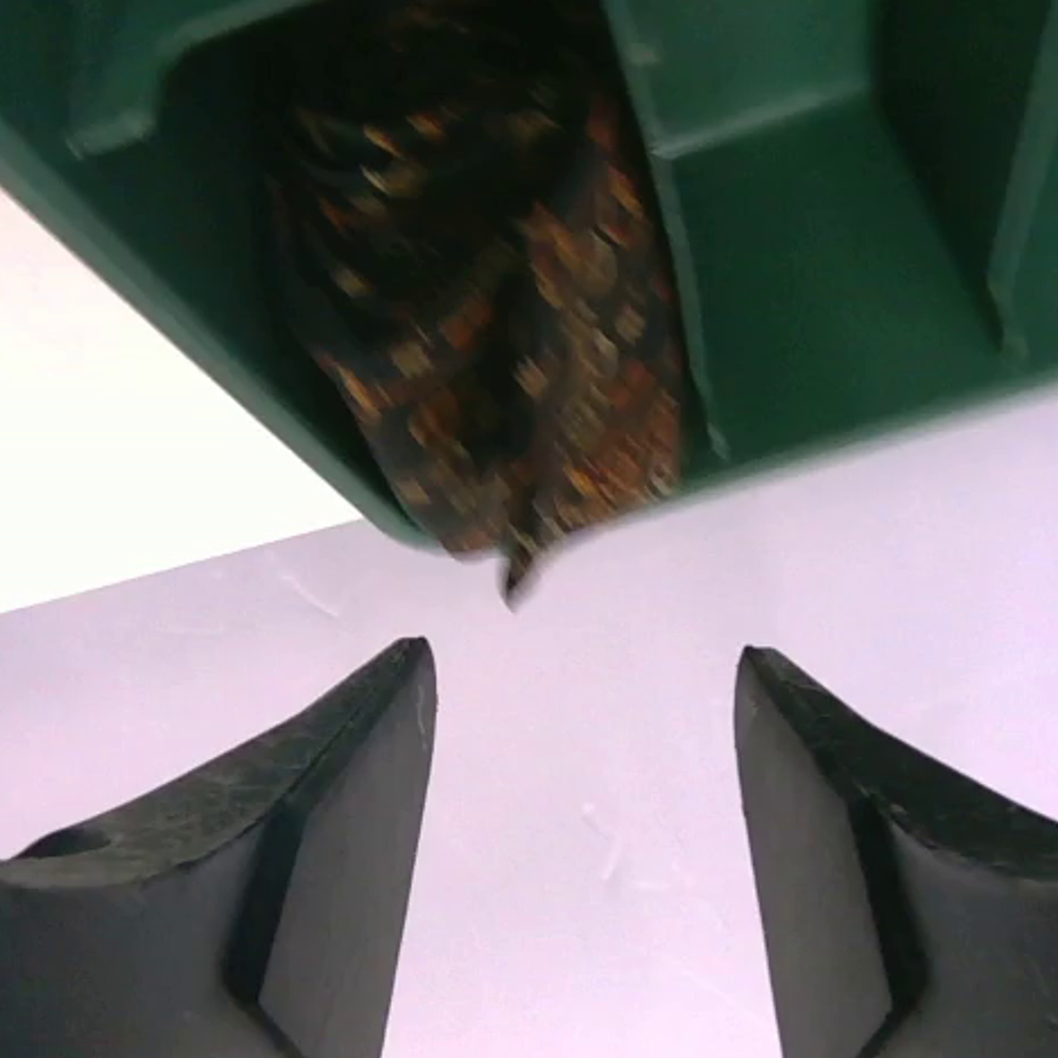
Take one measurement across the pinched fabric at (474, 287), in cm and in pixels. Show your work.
True size ≈ 5.6 cm
Opposite edges: (292, 324), (664, 249)
Size in pixels = sqrt((664 - 292)^2 + (324 - 249)^2) = 379 px
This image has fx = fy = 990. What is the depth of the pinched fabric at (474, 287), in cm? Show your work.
Distance = focal length * true size / size in pixels = 990 * 5.6 / 379 = 14.6 cm
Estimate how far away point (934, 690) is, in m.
0.360
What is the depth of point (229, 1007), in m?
0.064
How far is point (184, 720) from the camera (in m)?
0.384
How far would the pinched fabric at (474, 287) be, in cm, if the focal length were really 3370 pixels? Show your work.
Distance = focal length * true size / size in pixels = 3370 * 5.6 / 379 = 49.8 cm
